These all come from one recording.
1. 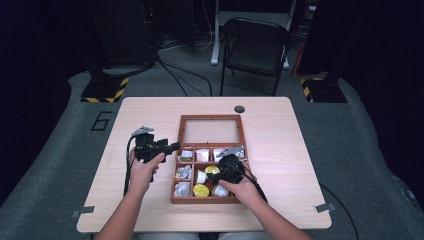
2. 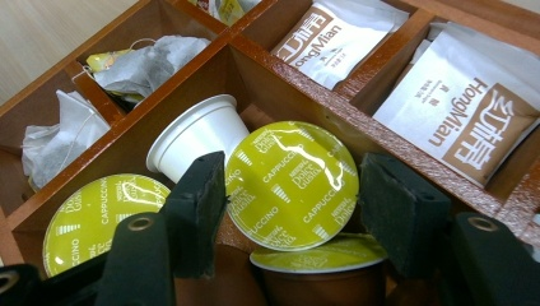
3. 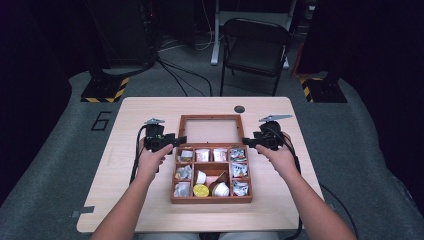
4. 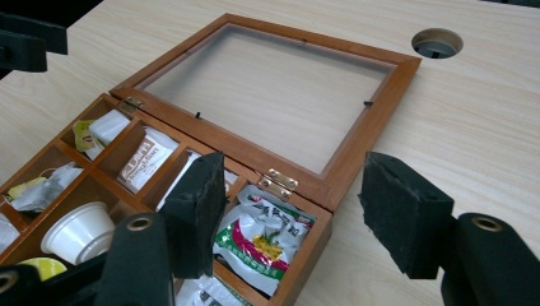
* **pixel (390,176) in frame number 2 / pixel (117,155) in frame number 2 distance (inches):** 4.3
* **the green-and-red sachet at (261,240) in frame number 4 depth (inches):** 7.1
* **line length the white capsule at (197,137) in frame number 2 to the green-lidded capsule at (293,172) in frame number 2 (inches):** 1.6
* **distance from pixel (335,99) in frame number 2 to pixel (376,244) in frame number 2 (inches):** 2.1
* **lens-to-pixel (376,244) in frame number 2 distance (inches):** 3.3
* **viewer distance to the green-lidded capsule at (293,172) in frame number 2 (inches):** 4.3
